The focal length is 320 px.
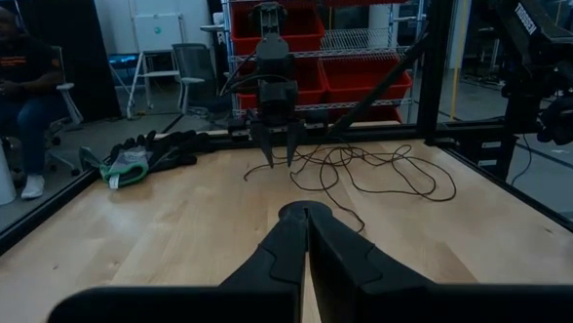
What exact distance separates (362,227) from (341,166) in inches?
8.71

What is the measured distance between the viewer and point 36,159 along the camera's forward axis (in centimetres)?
229.9

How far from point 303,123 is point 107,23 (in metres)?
4.489

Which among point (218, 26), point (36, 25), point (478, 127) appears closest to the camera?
point (478, 127)

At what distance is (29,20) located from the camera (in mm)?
3325

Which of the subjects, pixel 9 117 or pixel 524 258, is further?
pixel 9 117

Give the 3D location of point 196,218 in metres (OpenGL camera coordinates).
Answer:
(-0.136, -0.085, -0.470)

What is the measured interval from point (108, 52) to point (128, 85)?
469 mm

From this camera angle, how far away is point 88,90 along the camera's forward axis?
3624 millimetres

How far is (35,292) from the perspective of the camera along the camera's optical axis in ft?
1.097

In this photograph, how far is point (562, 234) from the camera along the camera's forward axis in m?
0.394

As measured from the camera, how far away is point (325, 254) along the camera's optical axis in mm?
83

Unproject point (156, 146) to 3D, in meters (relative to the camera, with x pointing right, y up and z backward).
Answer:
(-0.294, 0.033, -0.705)

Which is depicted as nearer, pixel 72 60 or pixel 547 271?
pixel 547 271

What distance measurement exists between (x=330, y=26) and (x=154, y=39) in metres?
2.887

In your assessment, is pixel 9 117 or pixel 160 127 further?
pixel 160 127

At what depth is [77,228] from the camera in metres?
0.453

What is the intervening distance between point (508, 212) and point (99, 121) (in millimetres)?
4314

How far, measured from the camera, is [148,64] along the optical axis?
432.4 centimetres

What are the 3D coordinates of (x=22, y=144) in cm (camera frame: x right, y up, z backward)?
(-193.8, 12.2, -225.4)

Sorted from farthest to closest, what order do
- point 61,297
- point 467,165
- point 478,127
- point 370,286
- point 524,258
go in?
point 478,127 → point 467,165 → point 524,258 → point 61,297 → point 370,286

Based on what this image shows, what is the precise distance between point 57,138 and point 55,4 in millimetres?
1503

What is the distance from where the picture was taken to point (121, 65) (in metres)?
4.183
